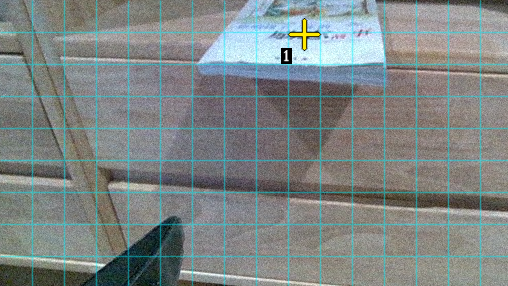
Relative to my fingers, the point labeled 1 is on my left.
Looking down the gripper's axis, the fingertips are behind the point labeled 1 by 271 mm.
